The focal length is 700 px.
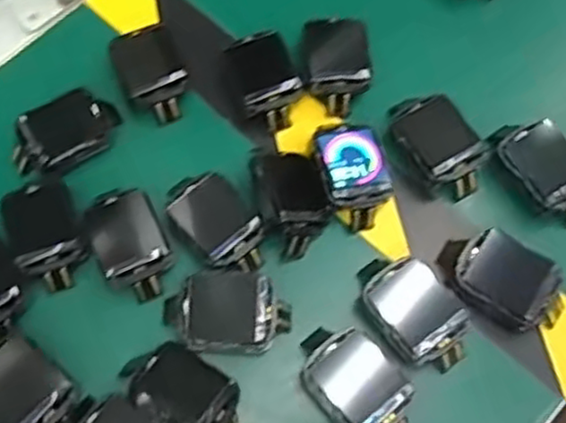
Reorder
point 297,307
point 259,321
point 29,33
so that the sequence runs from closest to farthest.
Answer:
point 259,321, point 297,307, point 29,33

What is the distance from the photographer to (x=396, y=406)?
28.6cm

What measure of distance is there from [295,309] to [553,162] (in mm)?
137

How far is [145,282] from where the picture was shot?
30.0cm

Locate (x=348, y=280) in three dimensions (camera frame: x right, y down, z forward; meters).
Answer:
(0.030, 0.031, 0.322)

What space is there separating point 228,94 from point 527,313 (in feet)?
0.557

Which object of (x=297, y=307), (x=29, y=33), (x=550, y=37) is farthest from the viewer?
(x=550, y=37)

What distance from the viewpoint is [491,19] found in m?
0.745

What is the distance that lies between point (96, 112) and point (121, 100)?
0.074 ft

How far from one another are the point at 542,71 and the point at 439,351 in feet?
1.713

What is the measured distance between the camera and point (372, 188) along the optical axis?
31.9 centimetres

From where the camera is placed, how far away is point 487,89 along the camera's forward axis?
782 millimetres

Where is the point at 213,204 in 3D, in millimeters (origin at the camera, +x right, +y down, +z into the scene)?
(-31, -3, 311)

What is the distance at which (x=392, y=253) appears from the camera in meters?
0.323

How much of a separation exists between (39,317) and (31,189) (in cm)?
5.9

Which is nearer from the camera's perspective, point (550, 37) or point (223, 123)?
point (223, 123)

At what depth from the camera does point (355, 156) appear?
1.058ft

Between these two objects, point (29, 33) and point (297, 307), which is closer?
point (297, 307)

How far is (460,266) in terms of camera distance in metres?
0.309

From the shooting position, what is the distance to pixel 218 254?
0.302 metres

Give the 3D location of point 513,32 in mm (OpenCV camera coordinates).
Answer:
(233, -182, 738)

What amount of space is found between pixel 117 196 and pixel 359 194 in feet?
0.357

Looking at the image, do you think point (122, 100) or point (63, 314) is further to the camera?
point (122, 100)
